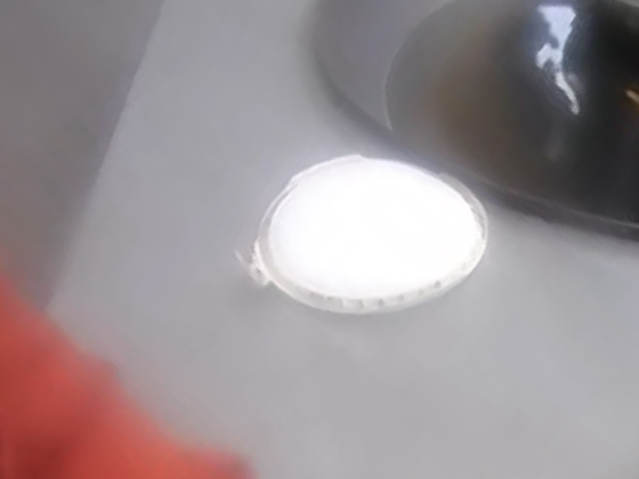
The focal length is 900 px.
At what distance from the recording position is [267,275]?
67.2cm

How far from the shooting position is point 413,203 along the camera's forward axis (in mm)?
704

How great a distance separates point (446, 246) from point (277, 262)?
12.7 centimetres

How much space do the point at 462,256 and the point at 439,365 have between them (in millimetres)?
94

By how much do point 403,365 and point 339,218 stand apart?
146mm

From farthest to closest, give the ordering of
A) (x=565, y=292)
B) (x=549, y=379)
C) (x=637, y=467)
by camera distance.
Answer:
(x=565, y=292) > (x=549, y=379) > (x=637, y=467)

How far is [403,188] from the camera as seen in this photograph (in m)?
0.72

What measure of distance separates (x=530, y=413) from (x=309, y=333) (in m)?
0.16

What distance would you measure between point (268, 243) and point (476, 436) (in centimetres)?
23.1

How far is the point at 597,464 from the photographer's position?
52.6 cm

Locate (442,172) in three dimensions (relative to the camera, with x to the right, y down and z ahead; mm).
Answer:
(103, -56, 748)

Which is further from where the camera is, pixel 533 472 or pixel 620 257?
pixel 620 257

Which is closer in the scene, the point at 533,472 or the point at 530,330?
the point at 533,472

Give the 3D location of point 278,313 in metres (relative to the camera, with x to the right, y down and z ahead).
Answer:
(-0.029, 0.053, 0.644)

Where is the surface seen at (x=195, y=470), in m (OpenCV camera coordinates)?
(-0.048, 0.089, 0.349)

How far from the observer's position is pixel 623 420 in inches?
21.53

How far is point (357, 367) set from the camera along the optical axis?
0.60 m

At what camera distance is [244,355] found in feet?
1.99

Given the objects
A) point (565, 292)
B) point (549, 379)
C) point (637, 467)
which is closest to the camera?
point (637, 467)

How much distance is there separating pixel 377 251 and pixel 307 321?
0.07m

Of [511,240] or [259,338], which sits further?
[511,240]

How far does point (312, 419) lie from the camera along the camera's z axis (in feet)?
1.87

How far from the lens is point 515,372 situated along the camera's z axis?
59.2cm
